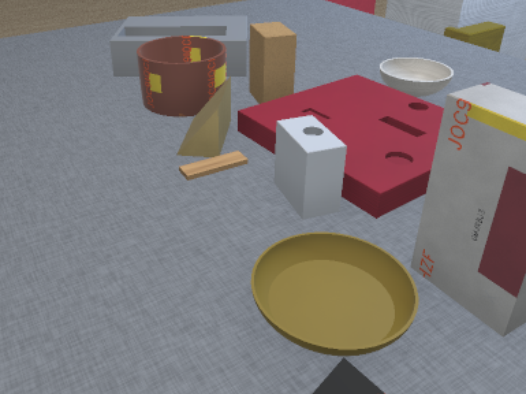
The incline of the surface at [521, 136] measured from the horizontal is 90 deg.
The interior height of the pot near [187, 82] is 6 centimetres.
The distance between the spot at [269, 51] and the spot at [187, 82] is 10 centimetres.
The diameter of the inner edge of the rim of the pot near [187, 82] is 10 centimetres.
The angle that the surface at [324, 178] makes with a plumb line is 0 deg.
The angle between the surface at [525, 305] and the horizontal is 90 deg.
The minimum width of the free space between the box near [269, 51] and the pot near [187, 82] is 3 centimetres.
